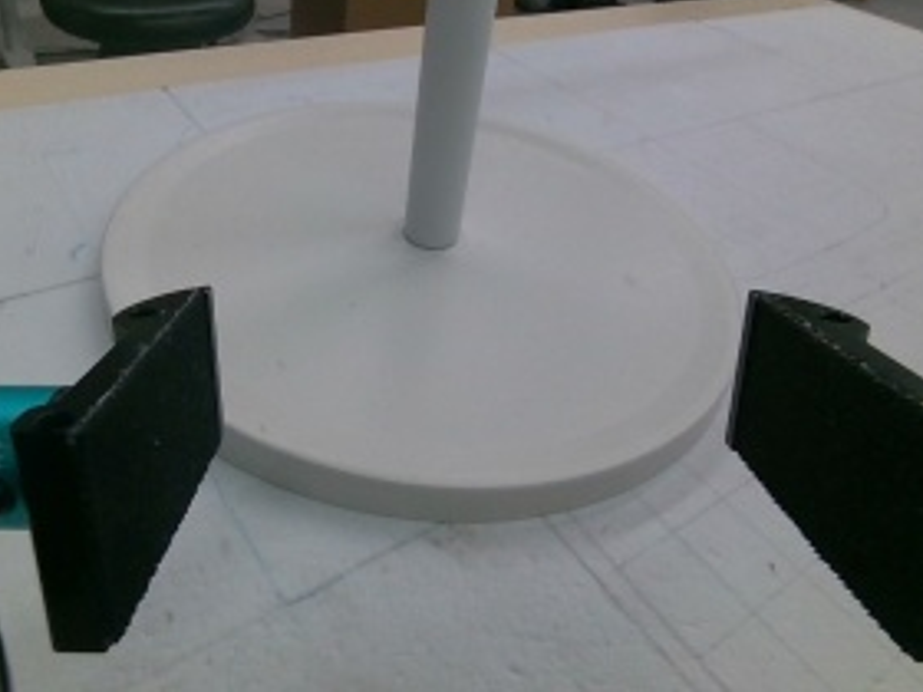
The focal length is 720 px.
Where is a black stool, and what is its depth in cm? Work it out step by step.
Location: (136, 1)
Opposite edges: (44, 4), (252, 4)
Apparent size = 252 − 44 = 208 px
True size ≈ 29.8 cm
Distance = focal length × true size / apparent size = 720 × 29.8 / 208 = 103.2 cm
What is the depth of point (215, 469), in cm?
17.5
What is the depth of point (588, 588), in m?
0.161
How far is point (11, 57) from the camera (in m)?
1.668
